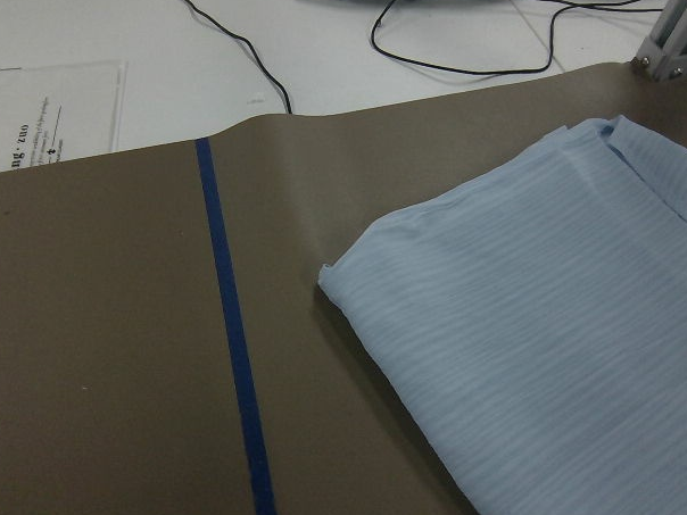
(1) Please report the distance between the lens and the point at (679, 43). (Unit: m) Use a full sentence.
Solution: The camera is separated from the point at (679, 43) by 0.404 meters.
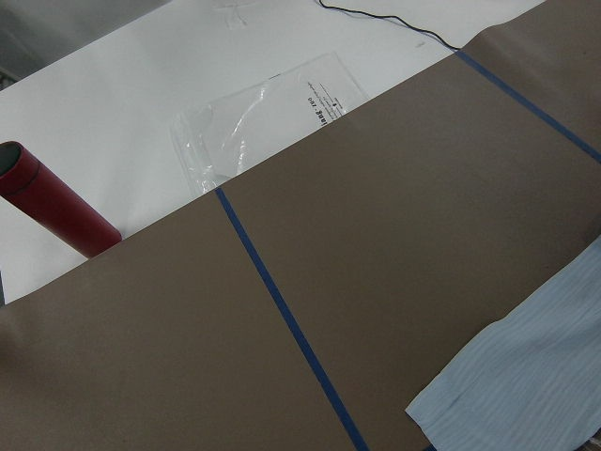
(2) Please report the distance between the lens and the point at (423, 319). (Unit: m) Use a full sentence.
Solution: The camera is separated from the point at (423, 319) by 0.449 meters.
